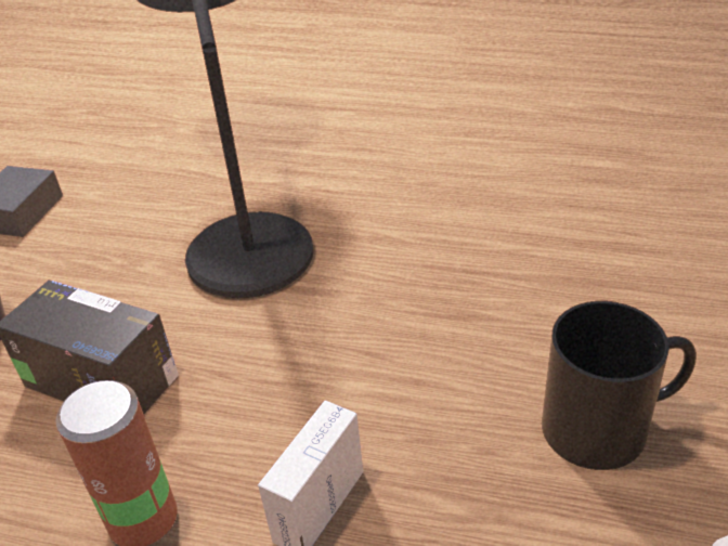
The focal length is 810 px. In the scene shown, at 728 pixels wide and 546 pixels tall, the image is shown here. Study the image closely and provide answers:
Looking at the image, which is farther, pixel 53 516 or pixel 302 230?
pixel 302 230

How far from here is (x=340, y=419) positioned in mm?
601

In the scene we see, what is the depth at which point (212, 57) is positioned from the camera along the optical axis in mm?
659

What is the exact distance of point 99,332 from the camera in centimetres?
68.6

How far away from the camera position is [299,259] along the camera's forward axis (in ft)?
2.755

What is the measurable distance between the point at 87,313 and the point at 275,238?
0.229m

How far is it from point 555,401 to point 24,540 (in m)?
0.421

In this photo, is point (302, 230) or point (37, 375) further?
point (302, 230)

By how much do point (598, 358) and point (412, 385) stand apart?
165 mm

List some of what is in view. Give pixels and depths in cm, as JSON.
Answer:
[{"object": "mug", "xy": [602, 406], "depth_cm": 58.9}, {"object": "can", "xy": [118, 463], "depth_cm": 54.9}, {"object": "box", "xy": [312, 477], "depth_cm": 56.9}]

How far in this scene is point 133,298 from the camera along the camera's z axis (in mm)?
837

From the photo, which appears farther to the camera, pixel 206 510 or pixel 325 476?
pixel 206 510

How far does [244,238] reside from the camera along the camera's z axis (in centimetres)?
84.0

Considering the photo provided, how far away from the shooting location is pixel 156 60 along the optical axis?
4.175 feet

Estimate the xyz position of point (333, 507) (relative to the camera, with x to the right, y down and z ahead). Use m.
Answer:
(-0.023, 0.179, 0.618)

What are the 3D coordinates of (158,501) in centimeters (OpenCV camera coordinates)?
(-14.9, 16.6, 59.6)

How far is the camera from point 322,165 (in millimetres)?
1010

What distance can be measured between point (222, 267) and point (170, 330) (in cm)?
8.7
